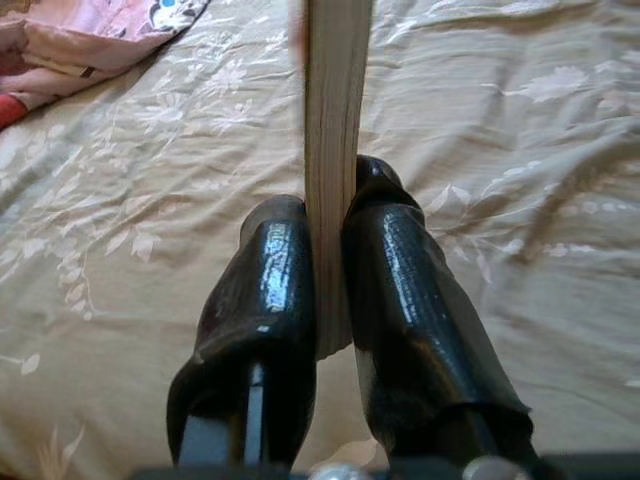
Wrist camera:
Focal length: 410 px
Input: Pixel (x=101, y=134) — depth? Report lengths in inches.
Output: 22.8 in.
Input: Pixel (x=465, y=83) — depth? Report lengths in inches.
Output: 17.2 in.
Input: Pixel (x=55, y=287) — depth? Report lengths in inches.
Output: 16.6 in.
